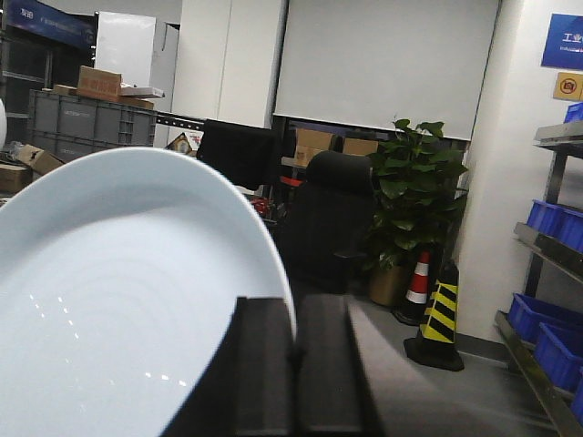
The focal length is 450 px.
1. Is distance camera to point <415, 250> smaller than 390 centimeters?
Yes
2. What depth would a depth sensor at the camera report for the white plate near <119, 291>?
That's 17 centimeters.
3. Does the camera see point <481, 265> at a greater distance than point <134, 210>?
Yes
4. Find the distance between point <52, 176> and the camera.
Somewhere near 19 centimeters.
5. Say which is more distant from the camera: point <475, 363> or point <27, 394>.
Point <475, 363> is further.
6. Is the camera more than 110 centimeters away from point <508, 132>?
Yes
